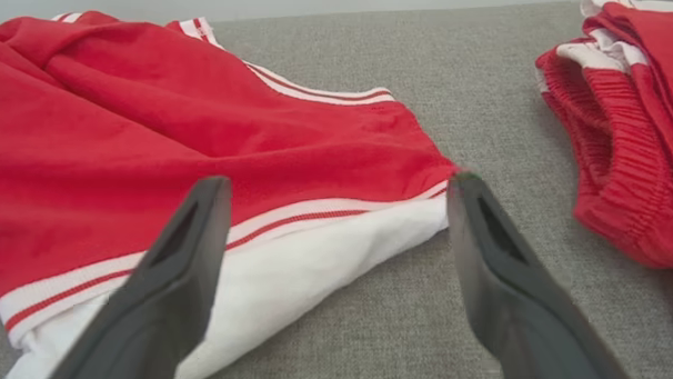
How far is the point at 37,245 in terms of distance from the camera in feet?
0.594

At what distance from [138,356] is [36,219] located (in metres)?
0.134

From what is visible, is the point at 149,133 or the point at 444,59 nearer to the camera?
the point at 149,133

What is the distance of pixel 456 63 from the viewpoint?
295 millimetres

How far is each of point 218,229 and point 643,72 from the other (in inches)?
6.42

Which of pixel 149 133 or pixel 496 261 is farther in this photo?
pixel 149 133

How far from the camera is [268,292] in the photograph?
0.164 metres

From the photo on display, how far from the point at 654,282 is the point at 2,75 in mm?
253

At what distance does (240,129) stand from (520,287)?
0.523 feet

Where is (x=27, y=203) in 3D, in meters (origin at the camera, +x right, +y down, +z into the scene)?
(-0.109, 0.005, 0.197)

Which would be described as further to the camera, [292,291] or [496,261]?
[292,291]

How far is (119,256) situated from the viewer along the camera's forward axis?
0.181 m

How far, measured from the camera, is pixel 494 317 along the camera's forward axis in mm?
83

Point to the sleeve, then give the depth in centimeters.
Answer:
(280,281), 16.5 centimeters

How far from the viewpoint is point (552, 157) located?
0.227m

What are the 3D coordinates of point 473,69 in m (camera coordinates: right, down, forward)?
(0.075, -0.065, 0.290)

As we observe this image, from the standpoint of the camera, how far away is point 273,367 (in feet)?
0.553

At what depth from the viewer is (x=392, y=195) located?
196 millimetres
